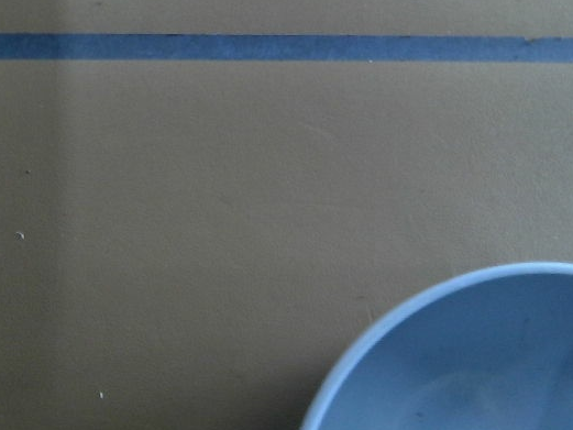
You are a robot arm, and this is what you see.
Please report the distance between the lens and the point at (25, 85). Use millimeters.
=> 188 millimeters
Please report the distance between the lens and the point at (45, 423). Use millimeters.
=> 179 millimeters
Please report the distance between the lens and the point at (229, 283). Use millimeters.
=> 184 millimeters
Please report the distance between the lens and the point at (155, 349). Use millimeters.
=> 182 millimeters
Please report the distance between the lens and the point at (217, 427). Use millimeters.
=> 180 millimeters
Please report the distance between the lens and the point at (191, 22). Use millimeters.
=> 192 millimeters
